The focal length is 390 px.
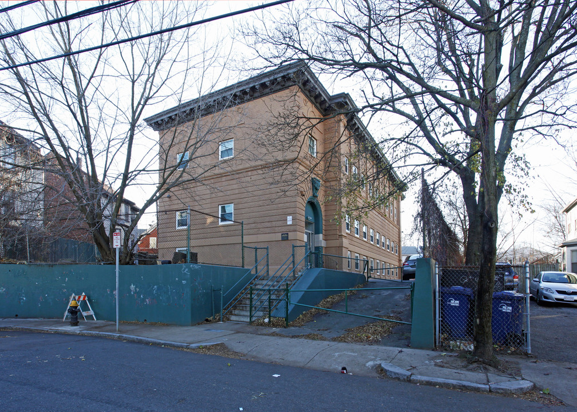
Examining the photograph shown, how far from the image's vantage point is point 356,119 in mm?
13344

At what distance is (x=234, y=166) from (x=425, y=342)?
12591mm

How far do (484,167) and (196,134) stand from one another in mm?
10784

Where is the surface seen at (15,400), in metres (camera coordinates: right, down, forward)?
(-3.59, 2.56, 5.09)

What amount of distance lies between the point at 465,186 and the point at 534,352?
4.85m

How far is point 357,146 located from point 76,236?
701 inches

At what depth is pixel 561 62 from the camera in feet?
31.1

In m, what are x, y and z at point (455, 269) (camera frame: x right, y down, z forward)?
(3.92, 1.48, 9.07)

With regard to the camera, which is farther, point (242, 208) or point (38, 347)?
point (242, 208)

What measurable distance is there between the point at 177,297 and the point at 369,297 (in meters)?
6.88

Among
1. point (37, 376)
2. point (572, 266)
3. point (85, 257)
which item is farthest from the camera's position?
point (572, 266)

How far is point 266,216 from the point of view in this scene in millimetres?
17281

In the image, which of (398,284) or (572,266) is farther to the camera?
(572,266)

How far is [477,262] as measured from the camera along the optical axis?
34.9ft

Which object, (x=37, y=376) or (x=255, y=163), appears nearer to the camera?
(x=37, y=376)

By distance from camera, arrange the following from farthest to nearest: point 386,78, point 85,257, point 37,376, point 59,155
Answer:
point 85,257 → point 59,155 → point 386,78 → point 37,376

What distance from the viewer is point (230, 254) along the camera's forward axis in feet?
58.6

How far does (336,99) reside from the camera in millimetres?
18750

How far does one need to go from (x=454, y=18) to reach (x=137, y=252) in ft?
49.2

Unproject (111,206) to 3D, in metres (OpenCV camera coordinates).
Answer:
(-6.41, 0.03, 14.06)

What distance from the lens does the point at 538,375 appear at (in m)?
6.39

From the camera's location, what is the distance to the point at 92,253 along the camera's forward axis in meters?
17.0

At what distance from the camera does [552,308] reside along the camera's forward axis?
14.8 m
